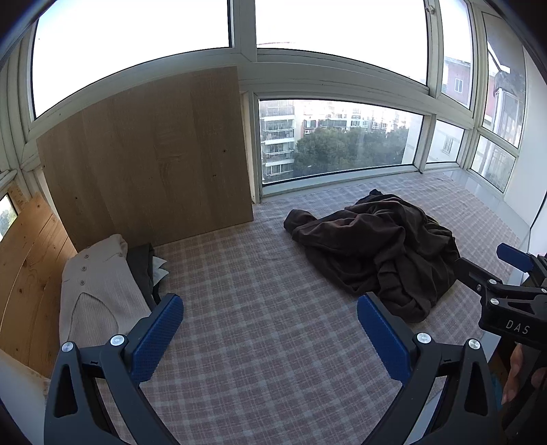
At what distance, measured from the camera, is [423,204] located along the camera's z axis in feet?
2.092

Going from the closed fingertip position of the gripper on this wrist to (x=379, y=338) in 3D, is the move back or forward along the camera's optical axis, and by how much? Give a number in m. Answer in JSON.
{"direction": "back", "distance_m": 0.051}

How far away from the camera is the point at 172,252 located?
49.0 cm

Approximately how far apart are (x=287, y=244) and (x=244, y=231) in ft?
0.389

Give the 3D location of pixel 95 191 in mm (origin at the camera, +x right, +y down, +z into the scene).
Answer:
(-423, -97, 368)

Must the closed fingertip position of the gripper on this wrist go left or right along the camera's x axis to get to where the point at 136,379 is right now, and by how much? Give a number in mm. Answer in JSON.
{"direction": "left", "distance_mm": 50}

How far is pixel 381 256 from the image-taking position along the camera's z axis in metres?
0.385

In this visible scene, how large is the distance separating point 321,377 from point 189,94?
0.587 m

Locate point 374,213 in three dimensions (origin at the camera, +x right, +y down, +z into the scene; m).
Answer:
(0.233, -0.042, 0.433)

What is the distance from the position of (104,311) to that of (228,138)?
44.2 centimetres

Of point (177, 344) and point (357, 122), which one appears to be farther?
point (357, 122)

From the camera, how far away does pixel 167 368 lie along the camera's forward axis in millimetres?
277

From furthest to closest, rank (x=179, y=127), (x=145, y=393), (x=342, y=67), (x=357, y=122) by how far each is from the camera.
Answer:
(x=357, y=122)
(x=342, y=67)
(x=179, y=127)
(x=145, y=393)

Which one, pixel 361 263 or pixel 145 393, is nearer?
pixel 145 393

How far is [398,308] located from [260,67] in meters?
0.599

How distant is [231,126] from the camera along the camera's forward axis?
426mm

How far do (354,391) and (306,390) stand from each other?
79mm

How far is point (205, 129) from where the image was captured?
0.409 metres

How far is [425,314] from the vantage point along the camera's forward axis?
293mm

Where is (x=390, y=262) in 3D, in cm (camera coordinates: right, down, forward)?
(24.5, 6.2, 38.1)

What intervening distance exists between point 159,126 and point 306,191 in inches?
19.37

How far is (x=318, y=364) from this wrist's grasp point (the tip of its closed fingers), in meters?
0.254

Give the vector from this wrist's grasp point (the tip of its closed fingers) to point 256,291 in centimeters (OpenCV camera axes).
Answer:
(-2.8, 8.3, 27.5)

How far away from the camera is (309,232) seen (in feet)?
1.551

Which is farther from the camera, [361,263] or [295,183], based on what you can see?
[295,183]

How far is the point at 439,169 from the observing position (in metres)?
0.939

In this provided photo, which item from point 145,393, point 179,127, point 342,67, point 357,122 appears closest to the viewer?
point 145,393
